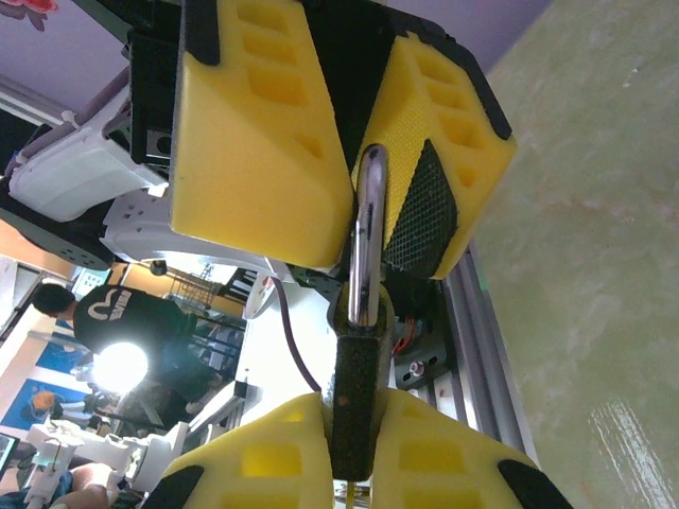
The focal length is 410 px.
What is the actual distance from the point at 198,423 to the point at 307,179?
3.098ft

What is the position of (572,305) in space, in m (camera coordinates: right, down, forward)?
(0.155, 0.034, 0.277)

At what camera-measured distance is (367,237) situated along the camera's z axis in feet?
0.239

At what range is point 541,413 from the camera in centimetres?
26.5

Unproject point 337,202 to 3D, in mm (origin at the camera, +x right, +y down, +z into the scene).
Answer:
(-1, -9, 69)

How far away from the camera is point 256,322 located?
90.8 cm

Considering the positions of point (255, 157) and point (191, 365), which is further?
point (191, 365)

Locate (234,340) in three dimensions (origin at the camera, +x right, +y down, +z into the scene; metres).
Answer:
(-0.901, 0.718, 3.462)

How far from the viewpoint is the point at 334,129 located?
0.239ft

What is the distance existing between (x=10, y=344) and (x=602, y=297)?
4.528 m

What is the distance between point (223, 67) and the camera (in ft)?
0.232

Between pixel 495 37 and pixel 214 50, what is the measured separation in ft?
1.914

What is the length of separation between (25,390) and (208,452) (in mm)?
4585

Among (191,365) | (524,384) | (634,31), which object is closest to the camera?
(524,384)

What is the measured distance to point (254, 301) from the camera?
93.4 cm

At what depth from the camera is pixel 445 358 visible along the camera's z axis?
0.350 m

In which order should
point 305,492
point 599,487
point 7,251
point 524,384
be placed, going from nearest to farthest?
1. point 305,492
2. point 599,487
3. point 524,384
4. point 7,251

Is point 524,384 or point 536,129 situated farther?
point 536,129

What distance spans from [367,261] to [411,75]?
0.047 meters

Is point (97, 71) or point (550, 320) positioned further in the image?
point (97, 71)

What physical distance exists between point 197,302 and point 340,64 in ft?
10.675

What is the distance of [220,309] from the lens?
3215mm

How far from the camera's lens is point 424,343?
380 millimetres
